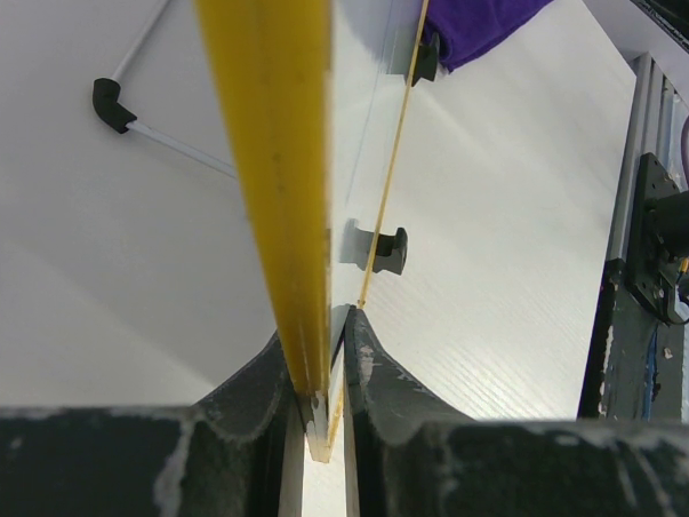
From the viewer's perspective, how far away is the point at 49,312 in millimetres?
185

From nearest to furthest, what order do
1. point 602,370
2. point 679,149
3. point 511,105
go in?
point 602,370 → point 511,105 → point 679,149

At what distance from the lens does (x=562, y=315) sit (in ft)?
1.243

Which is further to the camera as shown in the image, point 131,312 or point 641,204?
point 641,204

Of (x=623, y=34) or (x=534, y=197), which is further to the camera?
(x=623, y=34)

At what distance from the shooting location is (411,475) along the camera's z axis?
32 millimetres

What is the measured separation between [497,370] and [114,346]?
0.232 m

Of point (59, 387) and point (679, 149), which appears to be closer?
point (59, 387)

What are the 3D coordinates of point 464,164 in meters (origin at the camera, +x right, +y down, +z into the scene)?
(0.086, -0.068, 0.358)

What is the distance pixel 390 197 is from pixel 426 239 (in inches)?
1.43

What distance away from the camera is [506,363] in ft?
1.074

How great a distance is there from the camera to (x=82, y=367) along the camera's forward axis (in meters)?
0.186

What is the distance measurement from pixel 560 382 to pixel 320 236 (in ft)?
1.132

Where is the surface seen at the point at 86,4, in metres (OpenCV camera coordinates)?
(-0.122, -0.120, 0.226)

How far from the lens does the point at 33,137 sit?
197 millimetres

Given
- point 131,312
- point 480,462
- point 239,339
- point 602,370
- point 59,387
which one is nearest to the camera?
point 480,462

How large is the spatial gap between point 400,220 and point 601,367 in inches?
8.50

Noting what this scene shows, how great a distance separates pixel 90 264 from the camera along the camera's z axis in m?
0.197

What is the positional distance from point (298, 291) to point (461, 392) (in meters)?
0.253

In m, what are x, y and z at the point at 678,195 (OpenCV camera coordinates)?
(0.318, -0.061, 0.477)

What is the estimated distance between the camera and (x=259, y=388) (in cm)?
8.5

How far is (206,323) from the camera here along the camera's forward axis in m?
0.219

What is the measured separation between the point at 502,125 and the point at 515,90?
0.050 meters
